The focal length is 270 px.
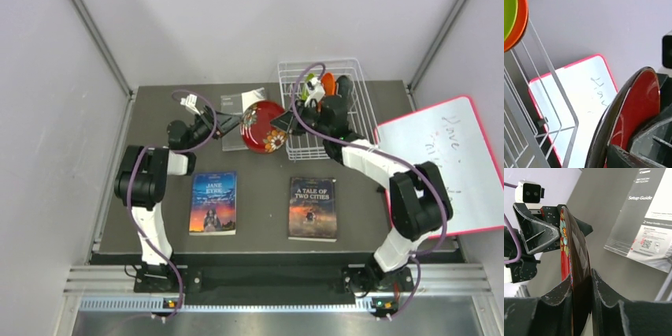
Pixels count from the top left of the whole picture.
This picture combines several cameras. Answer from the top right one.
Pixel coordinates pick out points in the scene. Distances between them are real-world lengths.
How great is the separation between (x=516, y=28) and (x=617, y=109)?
0.322 meters

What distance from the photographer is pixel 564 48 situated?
85.3cm

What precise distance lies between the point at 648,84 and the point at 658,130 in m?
0.063

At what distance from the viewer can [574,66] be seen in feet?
2.468

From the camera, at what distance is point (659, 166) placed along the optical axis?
262 mm

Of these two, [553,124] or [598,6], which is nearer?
[553,124]

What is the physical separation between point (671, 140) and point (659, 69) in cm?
9.7

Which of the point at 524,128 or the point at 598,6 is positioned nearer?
the point at 524,128

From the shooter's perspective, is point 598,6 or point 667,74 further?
point 598,6

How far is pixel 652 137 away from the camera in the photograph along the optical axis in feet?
0.841

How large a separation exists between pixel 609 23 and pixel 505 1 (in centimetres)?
48.0

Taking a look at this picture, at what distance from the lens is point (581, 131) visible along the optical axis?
0.708 m

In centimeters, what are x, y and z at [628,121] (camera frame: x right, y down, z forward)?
(3.2, 3.0, 22.2)

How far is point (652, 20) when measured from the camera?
0.831m

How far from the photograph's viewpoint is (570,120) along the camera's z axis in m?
0.679

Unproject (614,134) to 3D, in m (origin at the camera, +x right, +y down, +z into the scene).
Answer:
(0.016, 0.032, 0.177)

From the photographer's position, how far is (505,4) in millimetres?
395
